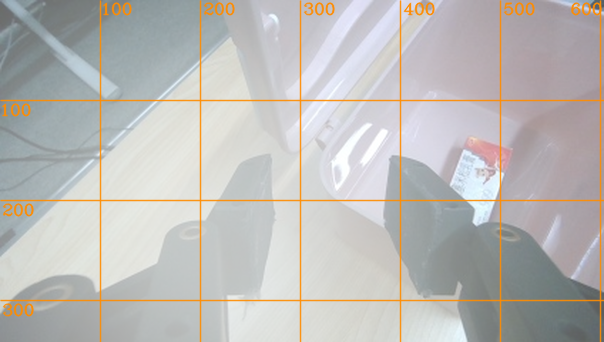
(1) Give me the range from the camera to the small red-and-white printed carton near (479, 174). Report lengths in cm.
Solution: 27.9
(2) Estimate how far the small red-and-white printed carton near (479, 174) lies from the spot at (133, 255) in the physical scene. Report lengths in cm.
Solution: 34.7
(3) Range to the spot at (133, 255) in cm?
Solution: 31.7
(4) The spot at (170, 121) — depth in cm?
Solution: 38.8
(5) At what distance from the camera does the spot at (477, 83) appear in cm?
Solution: 31.6
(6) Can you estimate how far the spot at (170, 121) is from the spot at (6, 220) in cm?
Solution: 114.7
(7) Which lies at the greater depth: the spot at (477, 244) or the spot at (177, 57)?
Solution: spot at (177, 57)
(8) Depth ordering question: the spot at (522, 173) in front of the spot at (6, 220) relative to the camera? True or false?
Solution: True
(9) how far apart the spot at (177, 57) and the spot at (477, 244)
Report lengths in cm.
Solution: 147.4
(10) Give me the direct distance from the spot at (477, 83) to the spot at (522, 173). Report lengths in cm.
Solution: 10.0
